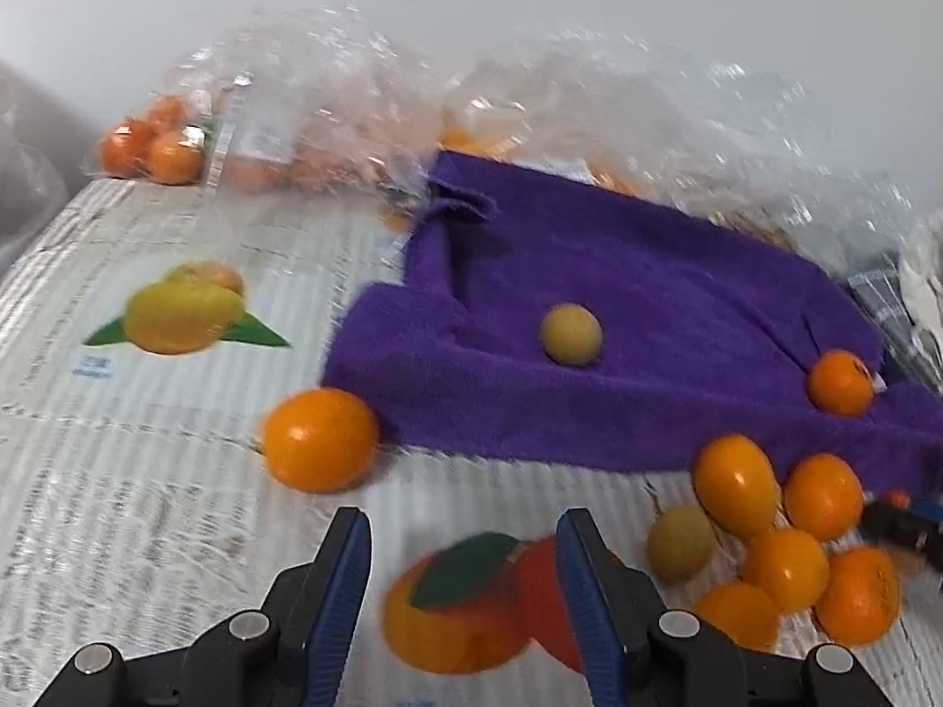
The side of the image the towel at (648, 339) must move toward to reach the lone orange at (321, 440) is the left.
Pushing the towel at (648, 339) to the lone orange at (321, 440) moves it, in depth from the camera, closer
